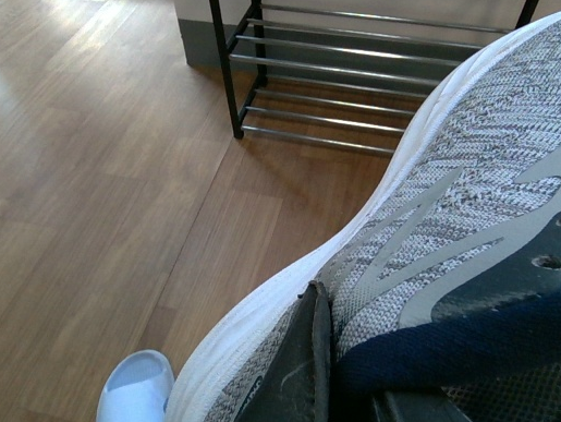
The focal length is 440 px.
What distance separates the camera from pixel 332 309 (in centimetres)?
8.6

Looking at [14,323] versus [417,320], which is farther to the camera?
[14,323]

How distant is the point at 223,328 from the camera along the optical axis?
0.14m

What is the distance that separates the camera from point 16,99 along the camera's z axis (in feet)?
3.46

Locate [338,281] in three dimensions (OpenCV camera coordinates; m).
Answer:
(0.012, 0.015, 0.093)

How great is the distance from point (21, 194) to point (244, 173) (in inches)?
17.29

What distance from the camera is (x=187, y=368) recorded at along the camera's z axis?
143 mm

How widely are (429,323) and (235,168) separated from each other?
0.81 m

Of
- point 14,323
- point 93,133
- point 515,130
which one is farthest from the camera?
point 93,133

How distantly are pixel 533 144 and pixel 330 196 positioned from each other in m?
0.70

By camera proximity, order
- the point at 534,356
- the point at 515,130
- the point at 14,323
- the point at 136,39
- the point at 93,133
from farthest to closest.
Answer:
the point at 136,39, the point at 93,133, the point at 14,323, the point at 515,130, the point at 534,356

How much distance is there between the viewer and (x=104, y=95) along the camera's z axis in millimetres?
1043

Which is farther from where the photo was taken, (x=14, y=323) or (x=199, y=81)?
(x=199, y=81)

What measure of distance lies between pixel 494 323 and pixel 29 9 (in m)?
1.66

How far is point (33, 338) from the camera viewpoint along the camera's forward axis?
0.67 meters

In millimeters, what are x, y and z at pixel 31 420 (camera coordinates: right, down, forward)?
(-341, 286, 603)

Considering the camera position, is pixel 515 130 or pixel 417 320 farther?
pixel 515 130

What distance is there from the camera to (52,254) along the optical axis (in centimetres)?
76.4

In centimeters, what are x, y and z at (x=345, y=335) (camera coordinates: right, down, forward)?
(1.1, 2.1, 7.4)

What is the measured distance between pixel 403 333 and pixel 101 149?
3.125 ft

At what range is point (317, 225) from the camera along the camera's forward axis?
76.3cm

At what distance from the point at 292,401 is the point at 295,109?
3.036ft

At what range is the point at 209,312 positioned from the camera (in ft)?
2.22
